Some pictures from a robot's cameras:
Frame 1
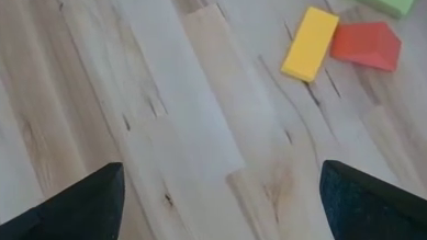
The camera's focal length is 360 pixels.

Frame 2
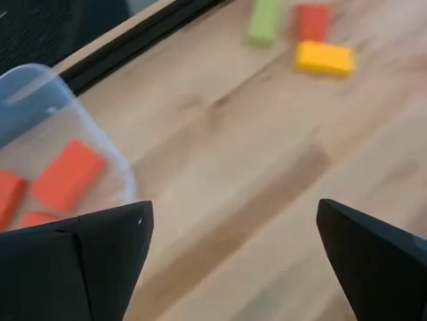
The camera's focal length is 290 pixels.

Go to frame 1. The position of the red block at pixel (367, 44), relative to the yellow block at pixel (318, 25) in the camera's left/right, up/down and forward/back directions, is 39 mm right, 18 mm down and 8 mm back.
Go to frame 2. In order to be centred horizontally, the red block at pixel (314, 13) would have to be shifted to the left.
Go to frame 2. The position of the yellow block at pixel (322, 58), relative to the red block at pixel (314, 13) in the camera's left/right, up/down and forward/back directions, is 6 mm right, 53 mm down and 6 mm back.
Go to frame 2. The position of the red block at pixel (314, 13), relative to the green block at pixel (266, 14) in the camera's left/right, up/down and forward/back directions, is 54 mm right, 1 mm up and 1 mm back.
